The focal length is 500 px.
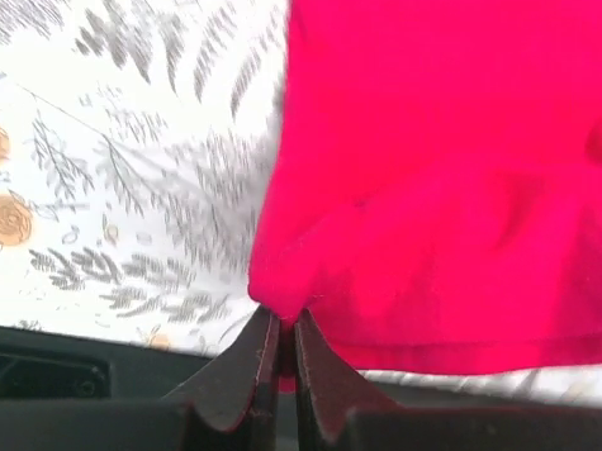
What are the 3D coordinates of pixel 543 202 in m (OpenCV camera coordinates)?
(0.116, -0.011, 0.242)

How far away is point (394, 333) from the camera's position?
245 millimetres

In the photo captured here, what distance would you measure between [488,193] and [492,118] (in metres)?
0.035

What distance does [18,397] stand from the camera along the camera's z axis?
27.5cm

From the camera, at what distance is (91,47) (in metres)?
0.236

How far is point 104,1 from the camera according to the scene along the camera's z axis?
232 millimetres

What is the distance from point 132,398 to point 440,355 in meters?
0.176

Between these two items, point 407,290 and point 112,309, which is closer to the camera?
point 407,290

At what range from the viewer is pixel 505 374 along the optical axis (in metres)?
0.274

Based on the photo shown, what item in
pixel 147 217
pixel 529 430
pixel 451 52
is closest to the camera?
pixel 529 430

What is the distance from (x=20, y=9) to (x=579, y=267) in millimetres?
294

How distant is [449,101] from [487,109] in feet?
0.060

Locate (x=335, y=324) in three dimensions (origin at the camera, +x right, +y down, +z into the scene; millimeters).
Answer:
(16, 48, 236)

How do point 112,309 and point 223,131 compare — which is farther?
point 112,309

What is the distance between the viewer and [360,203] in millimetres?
240

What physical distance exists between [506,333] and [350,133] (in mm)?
128

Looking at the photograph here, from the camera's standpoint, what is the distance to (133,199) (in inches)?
9.96

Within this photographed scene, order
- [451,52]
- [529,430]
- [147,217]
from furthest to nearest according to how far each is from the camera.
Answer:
[147,217]
[451,52]
[529,430]

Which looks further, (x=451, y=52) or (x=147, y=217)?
(x=147, y=217)

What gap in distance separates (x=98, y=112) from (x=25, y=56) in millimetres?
41

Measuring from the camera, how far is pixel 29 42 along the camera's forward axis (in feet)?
0.773

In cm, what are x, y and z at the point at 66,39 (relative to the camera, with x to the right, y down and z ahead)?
(-11.0, -8.7, 23.6)

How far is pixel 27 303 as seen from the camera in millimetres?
266
